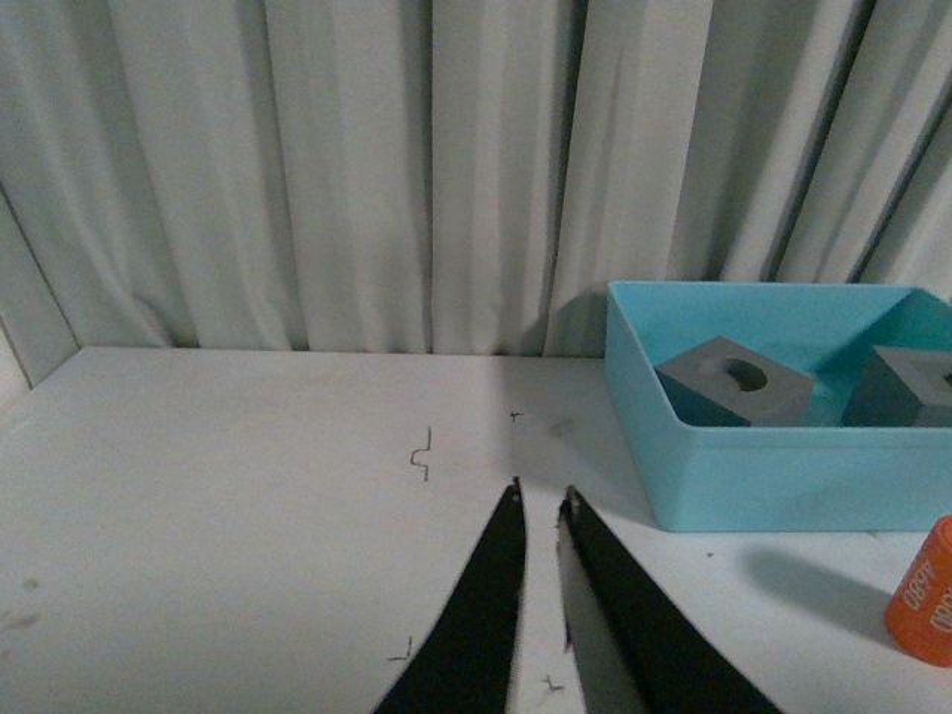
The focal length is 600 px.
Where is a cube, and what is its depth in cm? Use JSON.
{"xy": [719, 383], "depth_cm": 45.6}
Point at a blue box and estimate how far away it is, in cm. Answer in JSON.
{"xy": [821, 475], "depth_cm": 39.9}
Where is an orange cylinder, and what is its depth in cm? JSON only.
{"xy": [920, 606], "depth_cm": 34.8}
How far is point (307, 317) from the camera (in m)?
0.618
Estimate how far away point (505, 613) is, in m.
0.070
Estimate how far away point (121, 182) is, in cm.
55.0
